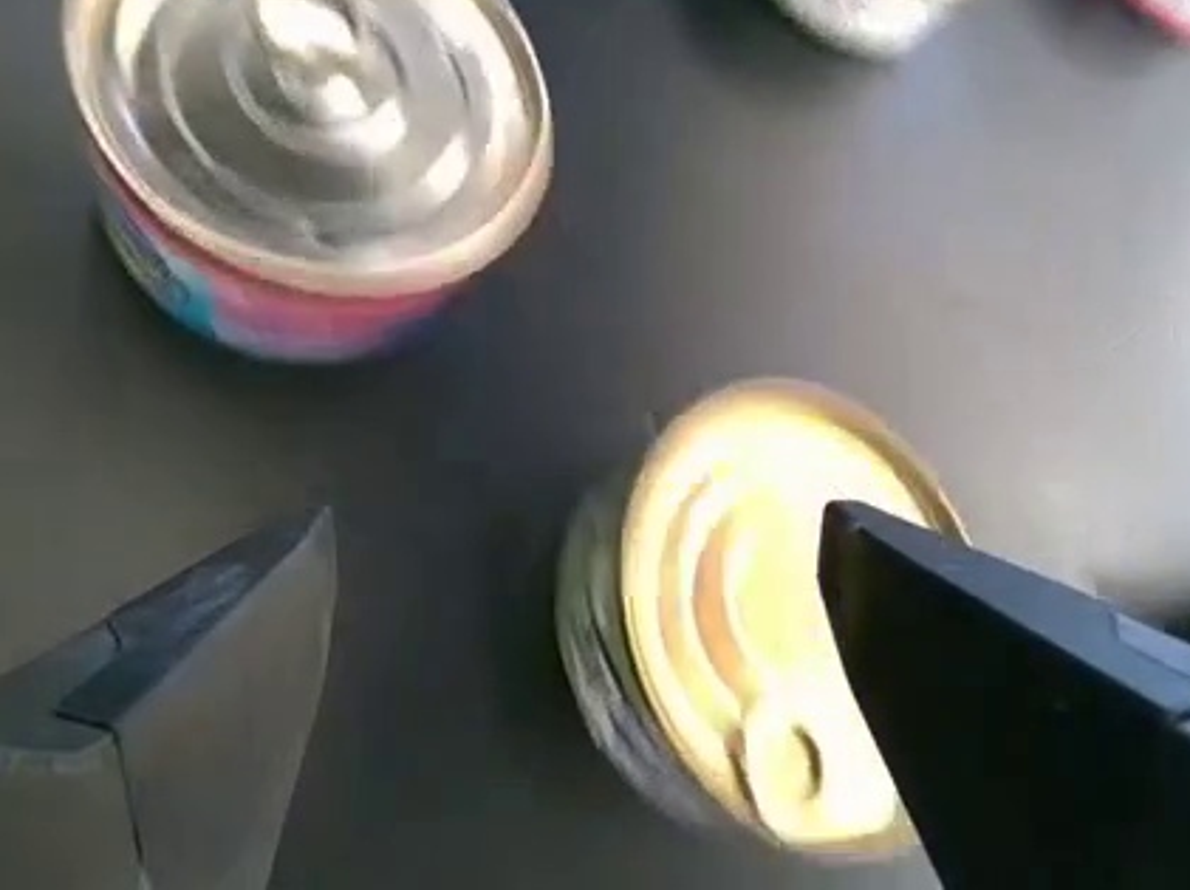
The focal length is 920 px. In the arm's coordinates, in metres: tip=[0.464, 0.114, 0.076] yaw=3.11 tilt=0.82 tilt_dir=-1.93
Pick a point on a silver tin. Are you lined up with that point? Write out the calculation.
Silver tin: pixel (309, 111)
Where the gripper would land if lowered vertically: (428, 634)
Gap right in the picture ≈ -0.036 m
Gap up in the picture ≈ 0.076 m
Picture right, in the arm's axes = (cos(yaw), sin(yaw)) = (cos(3.11), sin(3.11)) = (-1.000, 0.032)
Picture up, in the arm's axes = (-sin(yaw), cos(yaw)) = (-0.032, -1.000)
Move = gap right × picture right + gap up × picture up = -0.036 × (-1.000, 0.032) + 0.076 × (-0.032, -1.000) = (0.034, -0.077) m
Goal = tip + move = (0.464, 0.114) + (0.034, -0.077) = (0.498, 0.037) m
Distance to move = √(0.034² + (-0.077)²) = 0.084 m
Lined up (within 0.02 m)? 0.084 ≥ 0.02, so no
